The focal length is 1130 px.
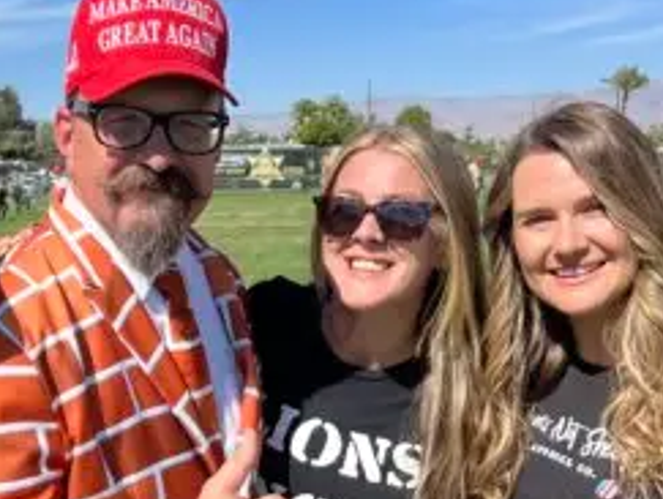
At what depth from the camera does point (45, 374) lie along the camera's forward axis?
167 cm

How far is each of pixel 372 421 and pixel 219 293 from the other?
1.49 feet

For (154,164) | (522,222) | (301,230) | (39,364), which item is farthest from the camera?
(301,230)

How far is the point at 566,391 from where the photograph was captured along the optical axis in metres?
2.36

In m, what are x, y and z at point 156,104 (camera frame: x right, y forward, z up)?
(-0.31, 2.02, 0.25)

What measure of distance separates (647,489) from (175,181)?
1.02 meters

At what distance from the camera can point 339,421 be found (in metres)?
2.39

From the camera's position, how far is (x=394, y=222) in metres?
2.47

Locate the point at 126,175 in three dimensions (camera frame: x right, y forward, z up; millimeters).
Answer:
(-355, 1969, 128)

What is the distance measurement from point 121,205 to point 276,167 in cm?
5096

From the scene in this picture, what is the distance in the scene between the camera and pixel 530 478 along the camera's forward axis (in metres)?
2.29

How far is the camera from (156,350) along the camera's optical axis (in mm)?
1861

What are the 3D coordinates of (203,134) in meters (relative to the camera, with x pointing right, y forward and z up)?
(-0.23, 2.08, 0.21)

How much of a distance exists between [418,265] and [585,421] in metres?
0.47

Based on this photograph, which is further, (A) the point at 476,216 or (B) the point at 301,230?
(B) the point at 301,230

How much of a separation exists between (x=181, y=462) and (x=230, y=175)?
51072mm

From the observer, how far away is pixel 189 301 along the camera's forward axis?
203 centimetres

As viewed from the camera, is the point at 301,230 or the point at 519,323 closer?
the point at 519,323

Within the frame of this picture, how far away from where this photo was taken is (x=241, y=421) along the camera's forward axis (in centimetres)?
197

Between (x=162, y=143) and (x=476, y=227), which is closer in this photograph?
(x=162, y=143)

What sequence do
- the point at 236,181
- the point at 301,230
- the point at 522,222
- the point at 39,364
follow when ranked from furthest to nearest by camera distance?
the point at 236,181 > the point at 301,230 > the point at 522,222 > the point at 39,364

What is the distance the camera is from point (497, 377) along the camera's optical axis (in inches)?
93.6

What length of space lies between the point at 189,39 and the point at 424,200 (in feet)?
2.25
